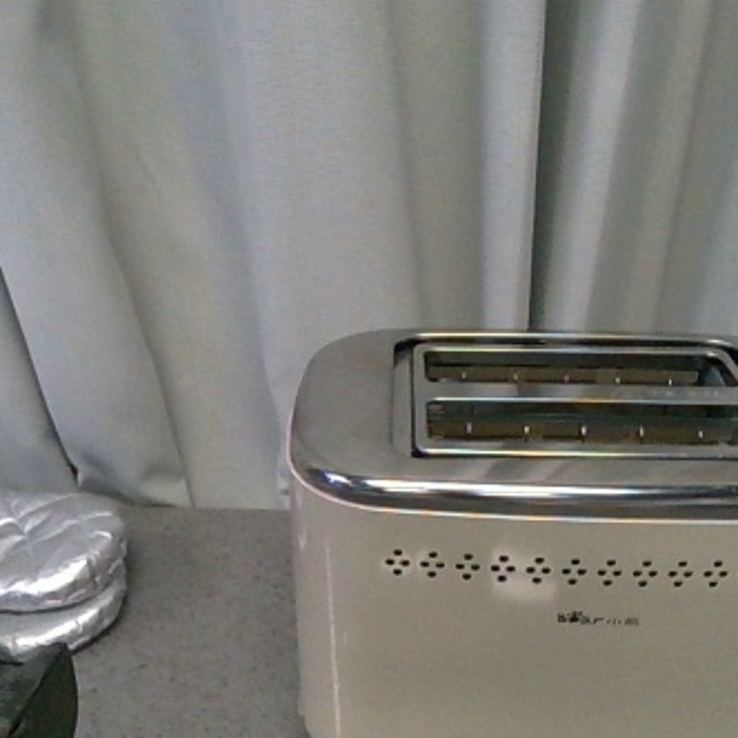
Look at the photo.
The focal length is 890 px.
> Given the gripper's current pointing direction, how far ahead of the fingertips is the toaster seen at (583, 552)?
Roughly 8 inches.
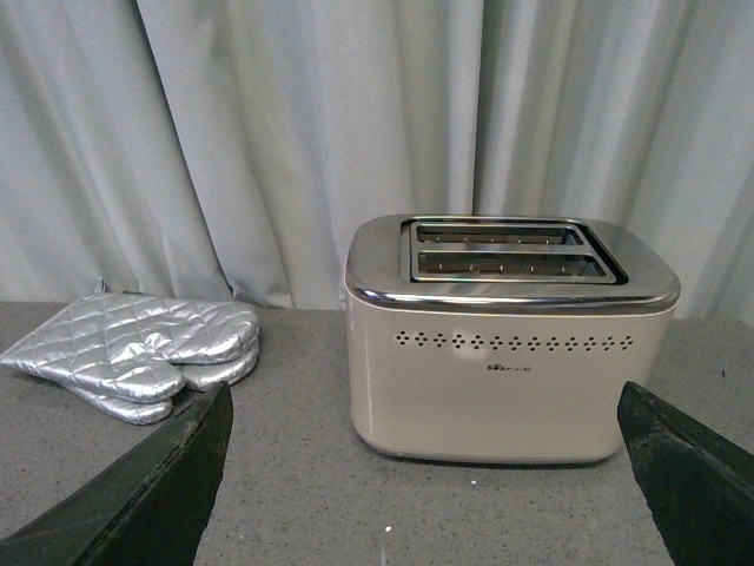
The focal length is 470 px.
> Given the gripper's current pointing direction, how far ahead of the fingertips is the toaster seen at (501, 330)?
Roughly 8 inches.
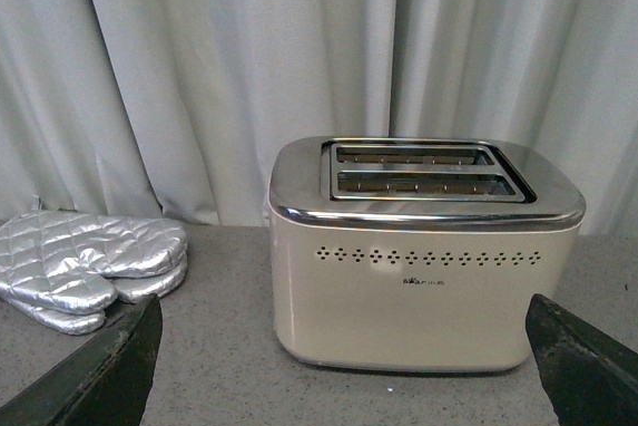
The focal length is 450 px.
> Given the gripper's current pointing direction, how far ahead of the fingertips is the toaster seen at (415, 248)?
Roughly 8 inches.
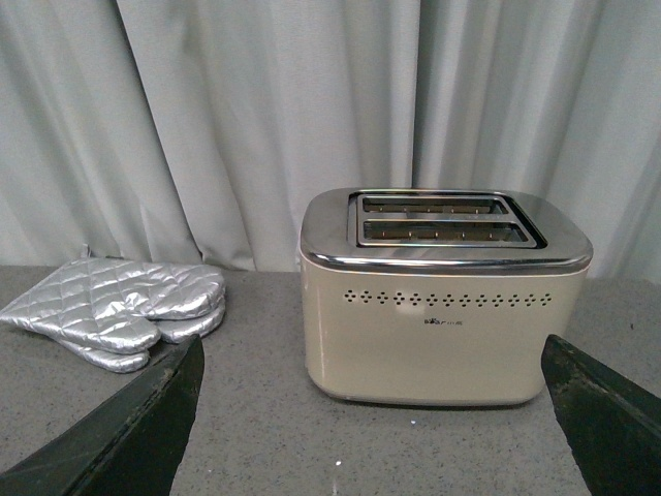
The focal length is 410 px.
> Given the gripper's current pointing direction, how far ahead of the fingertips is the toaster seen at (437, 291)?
Roughly 8 inches.
